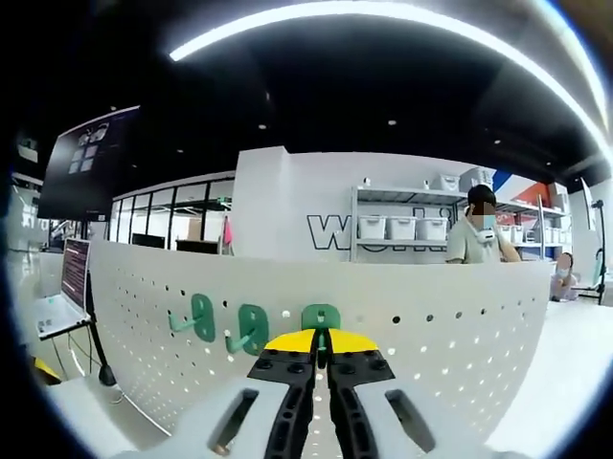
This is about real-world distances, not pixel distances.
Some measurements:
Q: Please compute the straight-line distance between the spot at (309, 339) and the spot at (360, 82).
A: ~2.27 meters
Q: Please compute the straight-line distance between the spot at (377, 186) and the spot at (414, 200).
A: ~0.65 meters
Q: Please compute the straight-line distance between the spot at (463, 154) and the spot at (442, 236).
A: ~1.57 meters
